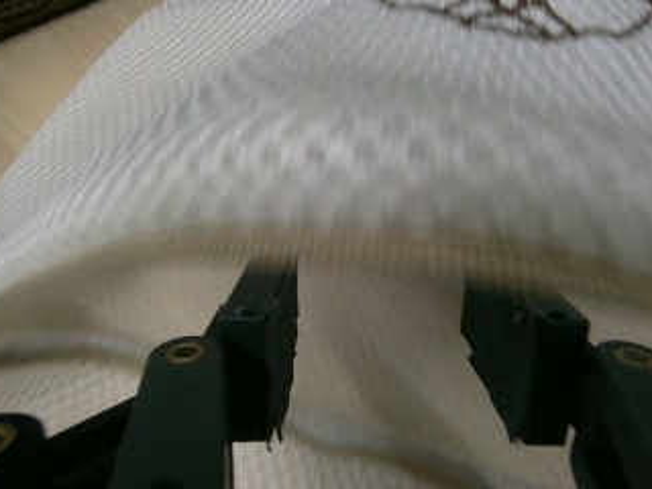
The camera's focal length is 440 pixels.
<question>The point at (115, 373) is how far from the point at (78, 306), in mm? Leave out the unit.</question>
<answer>31</answer>
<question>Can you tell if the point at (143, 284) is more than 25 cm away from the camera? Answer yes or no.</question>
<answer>No</answer>
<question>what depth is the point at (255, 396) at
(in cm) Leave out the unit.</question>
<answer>7.4</answer>
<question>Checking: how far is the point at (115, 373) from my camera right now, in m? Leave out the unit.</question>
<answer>0.130</answer>
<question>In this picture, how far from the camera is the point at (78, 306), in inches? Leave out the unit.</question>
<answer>5.8</answer>
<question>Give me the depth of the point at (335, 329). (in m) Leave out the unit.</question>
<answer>0.147</answer>
